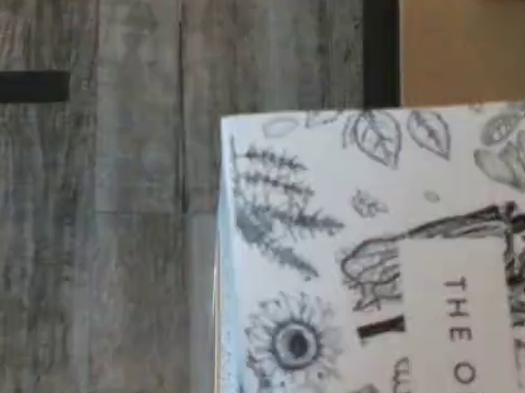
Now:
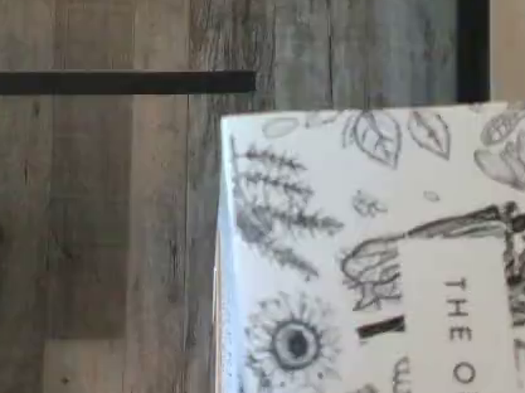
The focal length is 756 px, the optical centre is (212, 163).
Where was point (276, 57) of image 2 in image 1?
[100, 51]
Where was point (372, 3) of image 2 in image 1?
out of view
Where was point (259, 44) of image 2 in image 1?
[76, 33]
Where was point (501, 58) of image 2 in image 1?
[416, 45]
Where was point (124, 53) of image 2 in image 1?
out of view
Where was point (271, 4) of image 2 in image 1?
out of view
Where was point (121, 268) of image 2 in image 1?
out of view
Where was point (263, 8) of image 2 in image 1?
out of view
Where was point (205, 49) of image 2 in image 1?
out of view
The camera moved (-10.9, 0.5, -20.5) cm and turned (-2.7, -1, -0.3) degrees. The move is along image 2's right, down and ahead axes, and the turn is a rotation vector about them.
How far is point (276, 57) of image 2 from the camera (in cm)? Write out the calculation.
Same point in image 1: (100, 51)
Lens distortion: small
With the camera's turn undone = (100, 51) rotated by (2.7, 1, 0.3) degrees = (113, 14)
Disparity in x = 113 - 276 = -163 px
Pixels from centre = 113 - 212 = -99 px
Depth = (focal length × move right - pixels from centre × move ahead) / disparity = (756 × (-10.9) - (-99) × (-20.5)) / (-163) = (-8240.4 - 2029.5) / (-163) = -10269.9 / (-163) = 63.0 cm
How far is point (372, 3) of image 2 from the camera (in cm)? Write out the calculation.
Same point in image 1: out of view, so can't triangulate
Estimated depth ≈ 64.4 cm
